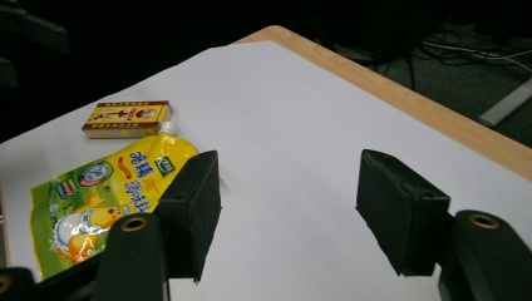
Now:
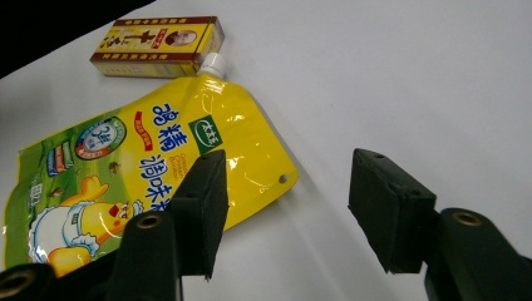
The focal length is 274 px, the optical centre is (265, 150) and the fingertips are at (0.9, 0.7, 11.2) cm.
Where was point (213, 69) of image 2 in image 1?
[168, 130]
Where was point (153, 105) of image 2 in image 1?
[130, 153]
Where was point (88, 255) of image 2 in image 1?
[96, 237]
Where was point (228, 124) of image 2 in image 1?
[179, 160]
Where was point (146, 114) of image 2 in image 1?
[125, 158]
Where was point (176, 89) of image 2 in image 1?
[144, 143]
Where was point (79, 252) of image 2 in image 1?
[90, 236]
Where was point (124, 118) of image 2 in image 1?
[111, 161]
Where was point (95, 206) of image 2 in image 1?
[99, 210]
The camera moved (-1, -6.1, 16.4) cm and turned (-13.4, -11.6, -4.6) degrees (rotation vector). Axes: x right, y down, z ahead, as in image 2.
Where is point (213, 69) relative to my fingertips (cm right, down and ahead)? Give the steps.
Same point in image 1: (168, 130)
Lens distortion: small, but there's too little parallax to triangulate reliably
Depth: about 22.4 cm
Right of the camera = (x - centre x) * depth / focal length = (213 - 265) * 22.4 / 274 = -4.3 cm
Down from the camera = (y - centre y) * depth / focal length = (69 - 150) * 22.4 / 274 = -6.6 cm
From the fingertips = (right, down, depth) - fingertips = (-4.3, -6.6, 22.4) - (0.9, 0.7, 11.2) = (-5.2, -7.3, 11.2) cm
Between the fingers? no
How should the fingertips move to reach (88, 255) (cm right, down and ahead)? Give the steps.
Same point in image 1: (96, 237)
Lens distortion: small
With the camera's turn undone = (96, 237) rotated by (13.4, 11.6, 4.6) degrees = (167, 155)
Shift in y = 155 - 255 = -100 px
Pixels from centre = 155 - 150 = 5 px
Depth = (focal length * move down - pixels from centre * move ahead) / shift = (274 * (-6.1) - 5 * 16.4) / (-100) = (-1671.4 - 82) / (-100) = -1753.4 / (-100) = 17.5 cm
Right of the camera: about -11.5 cm
Down from the camera: about 6.8 cm
From the fingertips = (right, down, depth) - fingertips = (-11.5, 6.8, 17.5) - (0.9, 0.7, 11.2) = (-12.4, 6.1, 6.3) cm
Between the fingers? no
